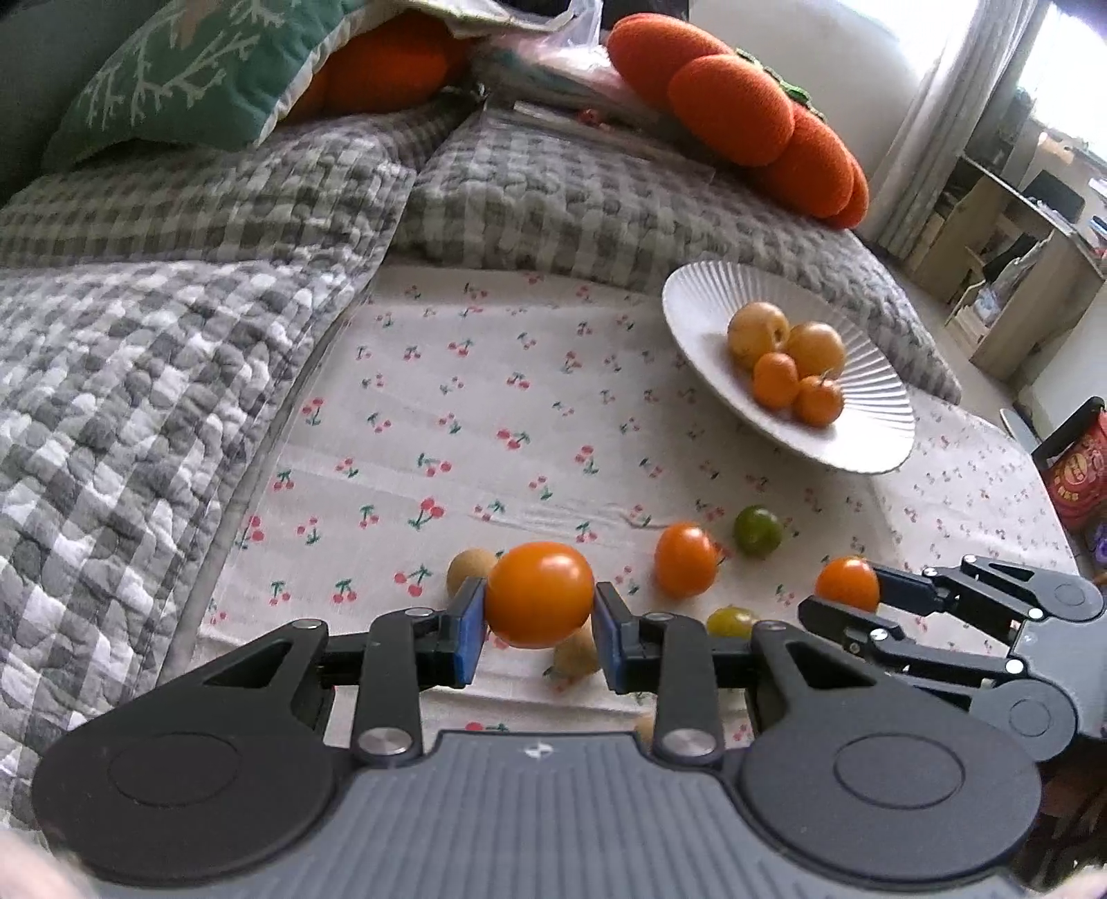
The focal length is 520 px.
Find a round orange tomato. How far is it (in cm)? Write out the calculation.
Position in the image: (540, 588)
Endpoints: (539, 542), (539, 647)
Size in the image = 647 - 542 = 105 px
Actual size: about 3.0 cm
Distance = focal length * actual size / size in the image = 520 * 3.0 / 105 = 14.9 cm
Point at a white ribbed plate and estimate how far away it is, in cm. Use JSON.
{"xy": [870, 438], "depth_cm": 30.4}
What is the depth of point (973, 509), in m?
0.34
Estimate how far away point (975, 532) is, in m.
0.33
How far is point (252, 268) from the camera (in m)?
0.26
